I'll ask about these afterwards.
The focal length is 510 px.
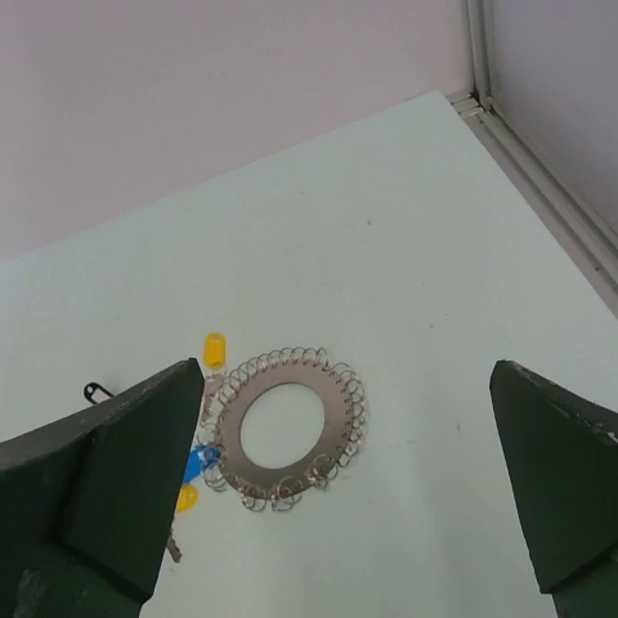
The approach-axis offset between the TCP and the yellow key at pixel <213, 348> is 226 millimetres.
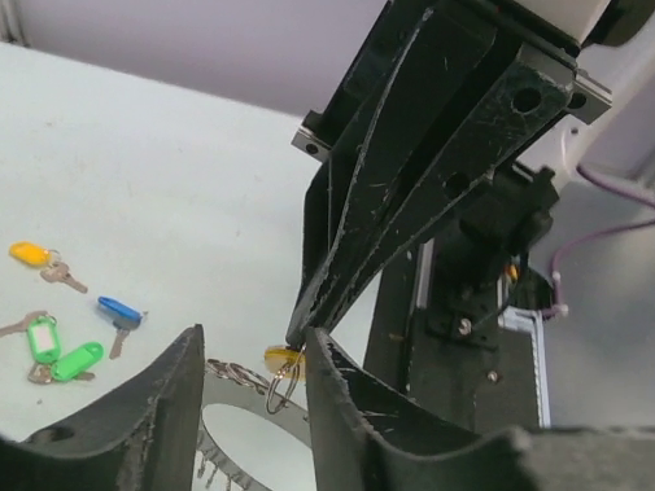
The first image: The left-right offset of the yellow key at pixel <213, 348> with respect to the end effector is 144 millimetres to the left.
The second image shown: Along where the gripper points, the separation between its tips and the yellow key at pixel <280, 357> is 23 millimetres.
